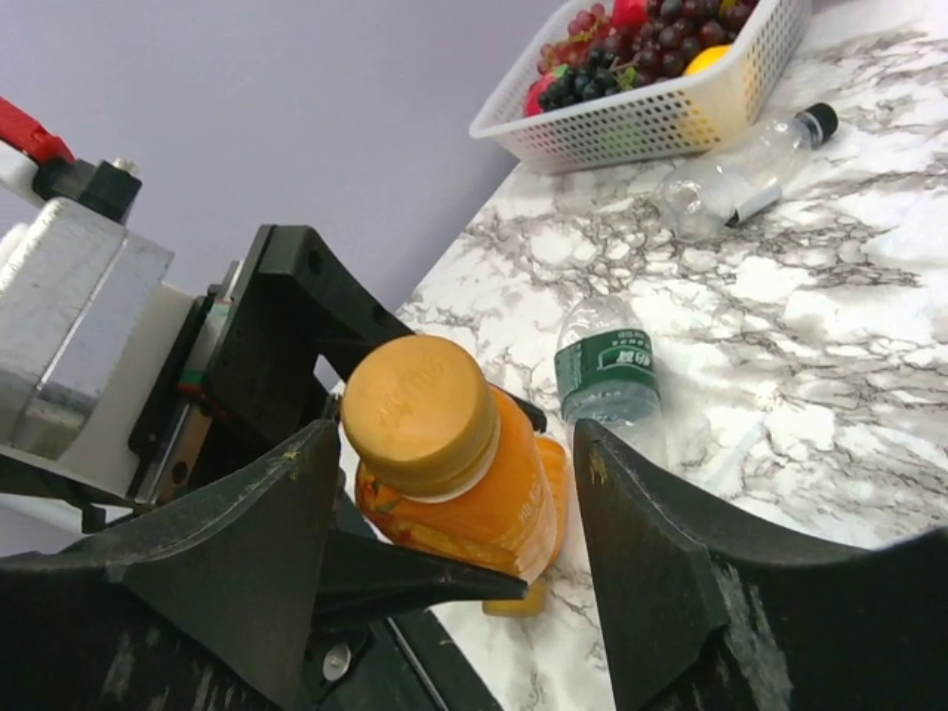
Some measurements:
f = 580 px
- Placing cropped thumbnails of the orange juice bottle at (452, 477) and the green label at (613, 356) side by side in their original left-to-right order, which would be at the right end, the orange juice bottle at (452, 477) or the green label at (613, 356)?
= the green label
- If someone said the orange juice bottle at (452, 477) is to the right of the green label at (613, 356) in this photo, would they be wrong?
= yes
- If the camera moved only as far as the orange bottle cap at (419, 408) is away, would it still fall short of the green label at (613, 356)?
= yes
